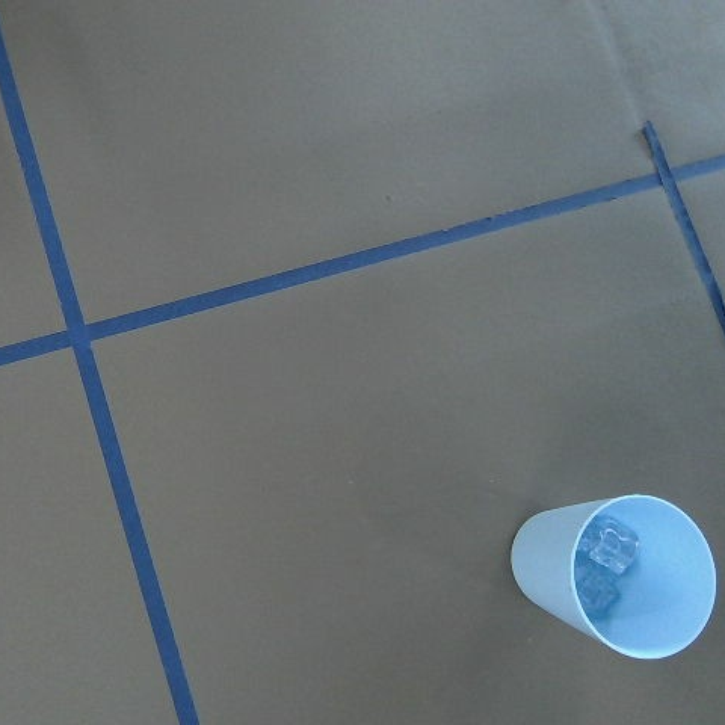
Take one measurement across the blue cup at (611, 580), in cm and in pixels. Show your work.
Real size ≈ 7.8 cm
Edge pixels: (582, 633), (657, 497)
Apparent size = sqrt((657 - 582)^2 + (633 - 497)^2) = 155 px
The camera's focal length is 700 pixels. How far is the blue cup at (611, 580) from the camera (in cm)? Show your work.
Distance = focal length * real size / apparent size = 700 * 7.8 / 155 = 35.2 cm
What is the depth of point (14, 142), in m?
0.412
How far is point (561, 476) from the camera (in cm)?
42.8
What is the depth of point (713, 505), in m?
0.440
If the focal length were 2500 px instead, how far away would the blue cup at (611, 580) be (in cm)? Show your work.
Distance = focal length * real size / apparent size = 2500 * 7.8 / 155 = 125.8 cm
